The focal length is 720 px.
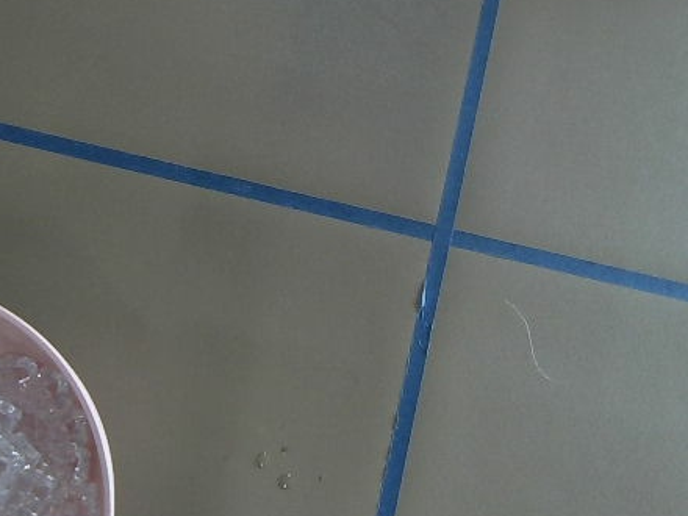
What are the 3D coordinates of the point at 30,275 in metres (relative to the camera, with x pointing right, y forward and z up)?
(-0.178, 0.402, -0.010)

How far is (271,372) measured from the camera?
409 mm

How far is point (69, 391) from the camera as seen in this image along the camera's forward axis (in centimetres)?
35.9

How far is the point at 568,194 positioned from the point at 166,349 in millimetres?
253

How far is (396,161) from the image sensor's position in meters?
0.432

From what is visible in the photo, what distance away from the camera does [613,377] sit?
1.405 ft

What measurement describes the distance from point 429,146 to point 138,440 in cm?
23.8

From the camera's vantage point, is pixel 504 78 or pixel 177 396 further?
pixel 504 78

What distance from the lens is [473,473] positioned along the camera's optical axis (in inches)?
16.26

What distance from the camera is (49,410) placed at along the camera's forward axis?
1.182ft

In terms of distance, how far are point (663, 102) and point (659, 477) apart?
0.732 ft

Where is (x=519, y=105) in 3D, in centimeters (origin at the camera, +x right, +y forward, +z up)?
(10.7, 44.5, 9.3)

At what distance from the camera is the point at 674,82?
1.499 feet

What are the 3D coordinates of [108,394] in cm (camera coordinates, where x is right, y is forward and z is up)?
(-13.1, 39.8, -7.6)

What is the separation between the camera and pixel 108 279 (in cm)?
40.7

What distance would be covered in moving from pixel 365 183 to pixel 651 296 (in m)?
0.180

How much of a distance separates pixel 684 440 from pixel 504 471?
106mm

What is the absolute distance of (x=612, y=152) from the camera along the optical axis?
44.6cm

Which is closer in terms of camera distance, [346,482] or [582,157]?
[346,482]

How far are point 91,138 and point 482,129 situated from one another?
233 millimetres
